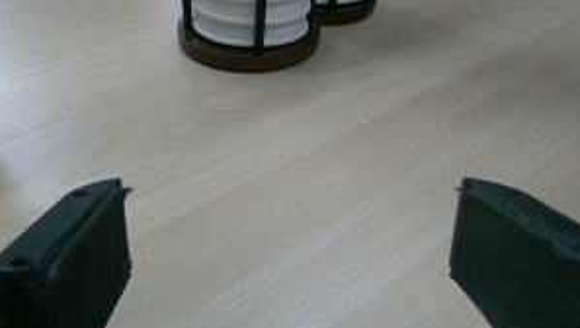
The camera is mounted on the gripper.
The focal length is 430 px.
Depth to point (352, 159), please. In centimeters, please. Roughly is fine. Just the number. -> 23
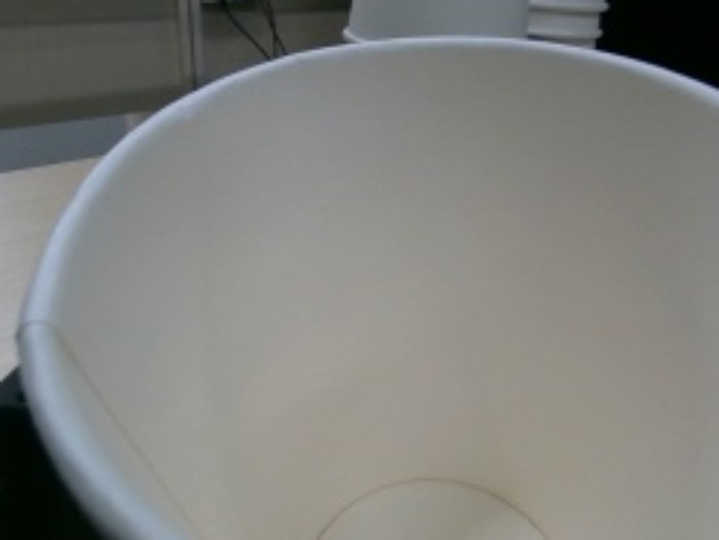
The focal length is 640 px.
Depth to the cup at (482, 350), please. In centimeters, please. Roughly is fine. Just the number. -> 16
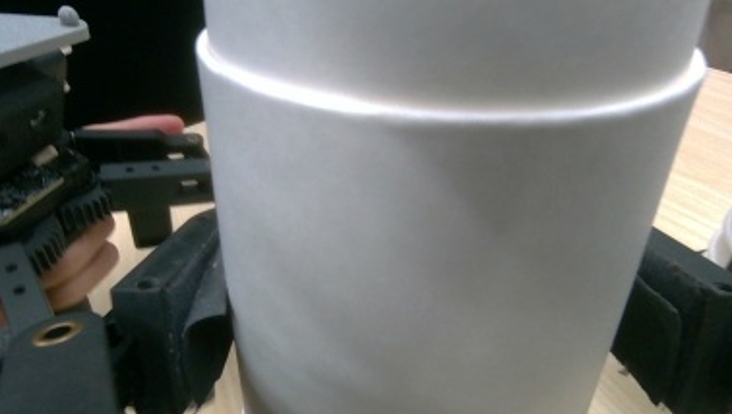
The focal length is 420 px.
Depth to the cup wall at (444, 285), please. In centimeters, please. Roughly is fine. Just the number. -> 5
